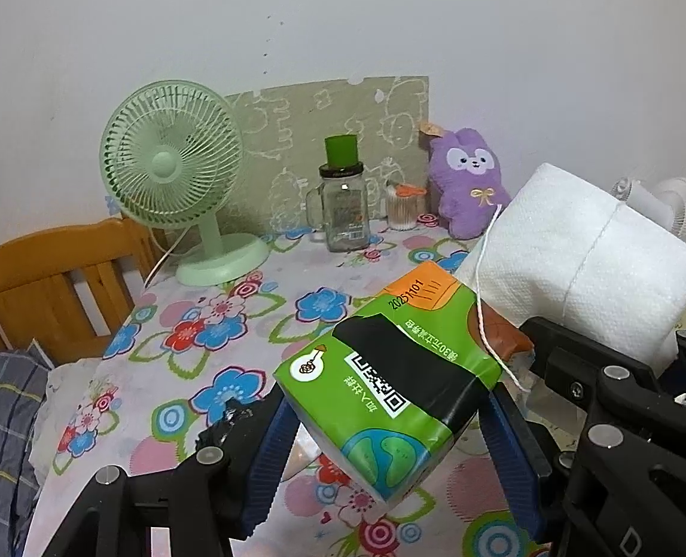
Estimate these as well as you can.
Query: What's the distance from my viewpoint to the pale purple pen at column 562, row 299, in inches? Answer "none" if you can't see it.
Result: none
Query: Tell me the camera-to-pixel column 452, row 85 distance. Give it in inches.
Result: 24.5
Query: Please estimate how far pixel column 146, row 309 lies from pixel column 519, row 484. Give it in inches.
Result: 22.8
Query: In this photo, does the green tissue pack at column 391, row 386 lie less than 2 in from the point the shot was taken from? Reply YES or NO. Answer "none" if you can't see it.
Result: NO
